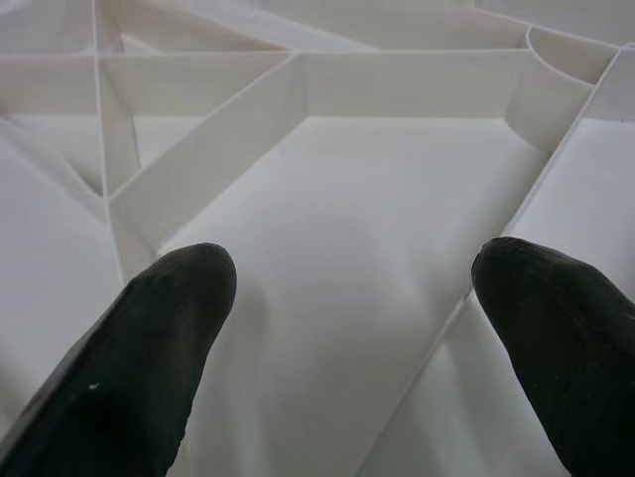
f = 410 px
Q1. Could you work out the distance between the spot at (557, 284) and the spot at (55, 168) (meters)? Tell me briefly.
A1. The straight-line distance between the spot at (557, 284) and the spot at (55, 168) is 0.194 m.

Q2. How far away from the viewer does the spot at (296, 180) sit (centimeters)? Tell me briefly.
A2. The spot at (296, 180) is at a depth of 17.2 cm.

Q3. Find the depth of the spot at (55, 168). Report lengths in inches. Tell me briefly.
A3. Measured from the camera, the spot at (55, 168) is 6.8 in away.

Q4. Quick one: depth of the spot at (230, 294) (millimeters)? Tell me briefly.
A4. The distance between the lens and the spot at (230, 294) is 94 mm.

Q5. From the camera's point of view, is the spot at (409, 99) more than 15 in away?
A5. no

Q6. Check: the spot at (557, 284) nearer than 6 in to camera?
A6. yes

